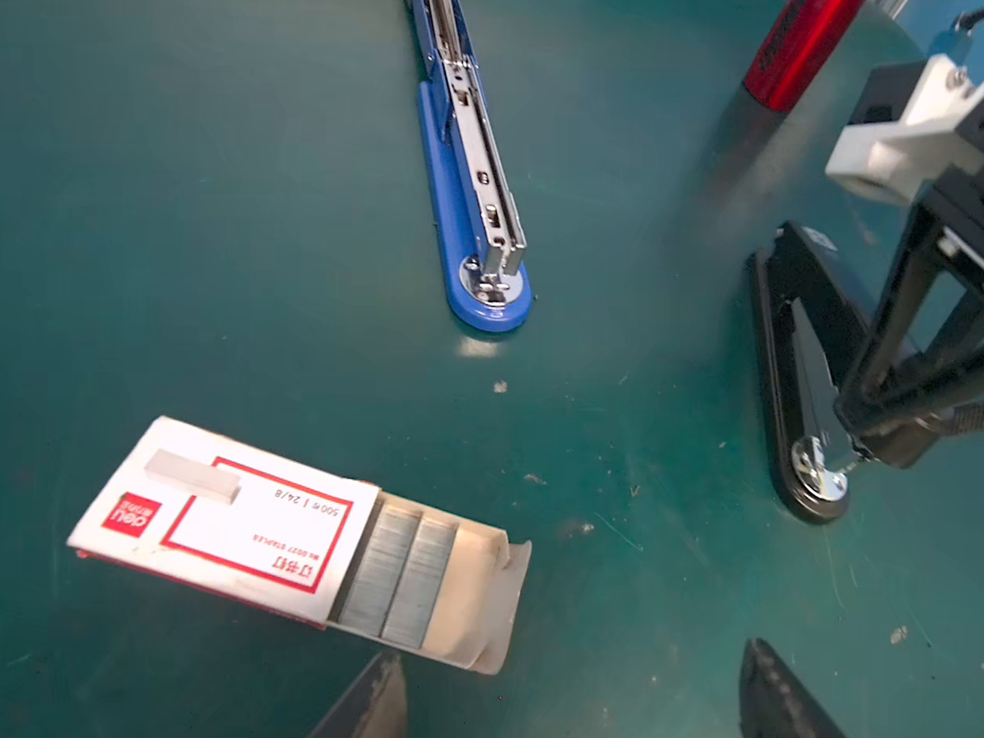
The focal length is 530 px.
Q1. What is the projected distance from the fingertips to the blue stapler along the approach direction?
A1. approximately 14.8cm

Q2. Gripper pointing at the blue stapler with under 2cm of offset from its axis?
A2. no

